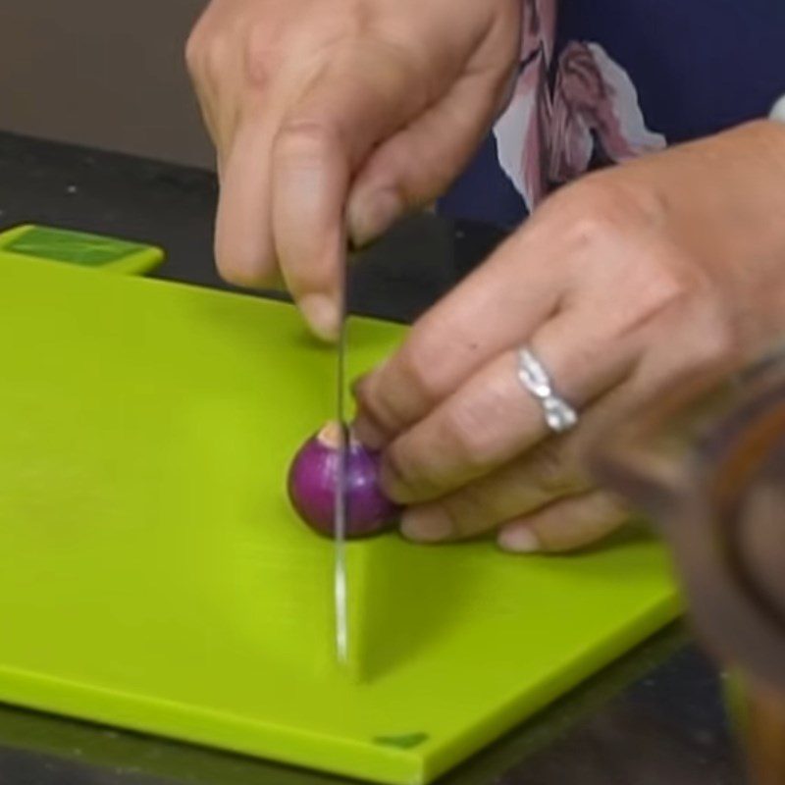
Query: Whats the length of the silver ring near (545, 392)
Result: roughly 2.0 centimetres
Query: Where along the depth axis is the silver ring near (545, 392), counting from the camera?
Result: roughly 65.1 centimetres
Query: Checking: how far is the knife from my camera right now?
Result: roughly 67.0 centimetres
